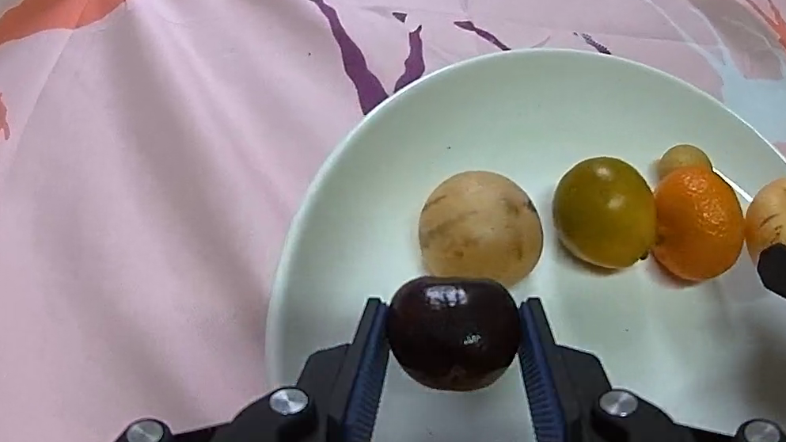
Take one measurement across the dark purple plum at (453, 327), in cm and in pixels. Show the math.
True size ≈ 2.8 cm
Edges: (451, 391), (456, 278)
Size in pixels = √((456 − 451)² + (391 − 278)²) = 113 px
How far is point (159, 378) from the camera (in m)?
0.14
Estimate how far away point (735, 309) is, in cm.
18.7
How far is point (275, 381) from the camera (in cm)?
11.6
